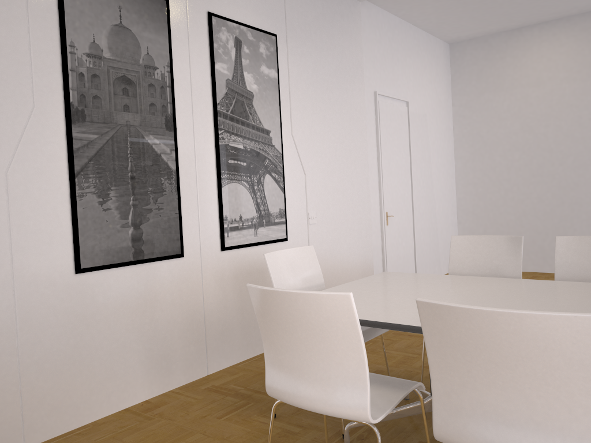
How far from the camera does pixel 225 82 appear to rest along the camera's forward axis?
3888 millimetres

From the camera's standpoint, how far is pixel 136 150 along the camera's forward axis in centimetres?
326

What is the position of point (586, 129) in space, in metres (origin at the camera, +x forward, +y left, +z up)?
(6.85, -3.89, 1.09)

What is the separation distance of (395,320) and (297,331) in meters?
0.48

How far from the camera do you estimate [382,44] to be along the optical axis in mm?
6237

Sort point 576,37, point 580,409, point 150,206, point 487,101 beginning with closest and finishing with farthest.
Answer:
point 580,409
point 150,206
point 576,37
point 487,101

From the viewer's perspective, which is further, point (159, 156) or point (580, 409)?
point (159, 156)

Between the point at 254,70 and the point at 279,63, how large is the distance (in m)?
0.37

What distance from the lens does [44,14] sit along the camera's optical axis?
2833 millimetres

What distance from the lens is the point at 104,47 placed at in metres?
3.10

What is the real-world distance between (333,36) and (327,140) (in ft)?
3.50

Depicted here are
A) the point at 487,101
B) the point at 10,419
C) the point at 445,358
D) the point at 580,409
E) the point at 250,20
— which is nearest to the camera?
the point at 580,409

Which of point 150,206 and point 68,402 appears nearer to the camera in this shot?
point 68,402

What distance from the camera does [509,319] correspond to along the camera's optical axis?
134cm

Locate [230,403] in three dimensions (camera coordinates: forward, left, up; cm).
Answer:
(316, 40, -119)

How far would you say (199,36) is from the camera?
372 cm

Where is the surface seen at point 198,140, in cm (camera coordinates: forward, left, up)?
(368, 70, 51)

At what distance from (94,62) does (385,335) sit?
3.14 m

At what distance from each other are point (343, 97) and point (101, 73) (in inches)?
107

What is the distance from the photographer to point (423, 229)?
7.04 m

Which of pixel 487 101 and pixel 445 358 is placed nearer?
pixel 445 358

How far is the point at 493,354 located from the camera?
1411mm

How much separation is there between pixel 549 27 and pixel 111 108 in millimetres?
6362
